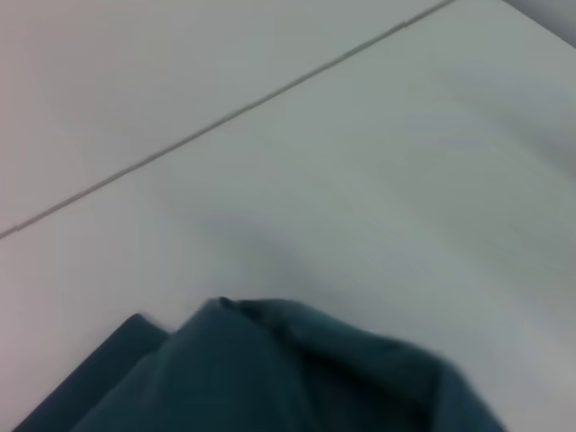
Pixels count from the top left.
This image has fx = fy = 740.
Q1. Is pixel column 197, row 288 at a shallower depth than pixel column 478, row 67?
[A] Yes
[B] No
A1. [A] Yes

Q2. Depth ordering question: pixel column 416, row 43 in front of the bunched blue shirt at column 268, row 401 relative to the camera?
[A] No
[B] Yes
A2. [A] No

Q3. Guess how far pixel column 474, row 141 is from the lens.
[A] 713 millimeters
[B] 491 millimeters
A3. [B] 491 millimeters

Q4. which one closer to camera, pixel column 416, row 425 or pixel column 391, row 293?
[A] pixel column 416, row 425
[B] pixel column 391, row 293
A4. [A] pixel column 416, row 425

